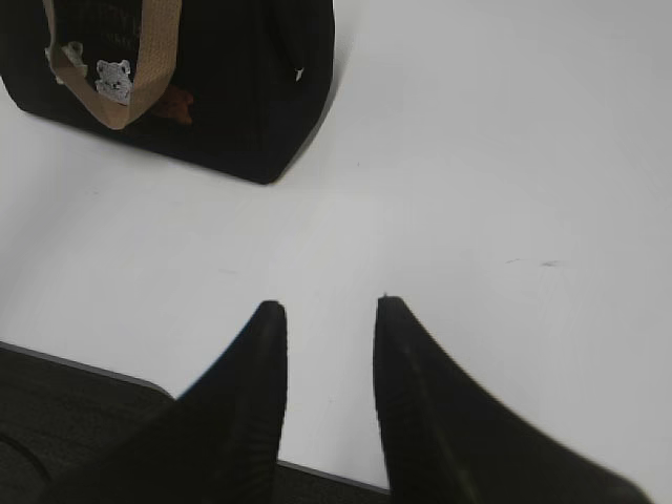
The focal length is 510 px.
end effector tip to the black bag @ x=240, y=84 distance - 11 inches
